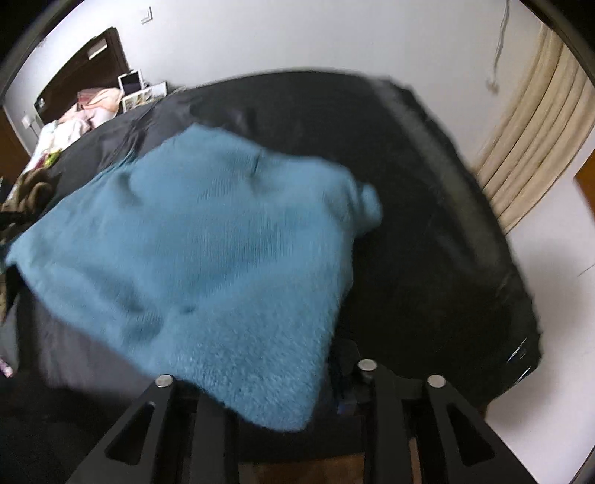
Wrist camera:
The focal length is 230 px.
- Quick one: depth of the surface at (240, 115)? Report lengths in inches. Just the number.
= 12.8
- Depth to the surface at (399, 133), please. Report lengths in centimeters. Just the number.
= 29.9
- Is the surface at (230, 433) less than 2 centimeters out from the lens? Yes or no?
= No
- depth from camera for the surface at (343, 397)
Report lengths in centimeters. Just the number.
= 6.3
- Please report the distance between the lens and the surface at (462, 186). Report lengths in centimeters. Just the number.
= 25.2
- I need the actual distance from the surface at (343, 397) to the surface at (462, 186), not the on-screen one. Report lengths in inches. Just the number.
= 12.7
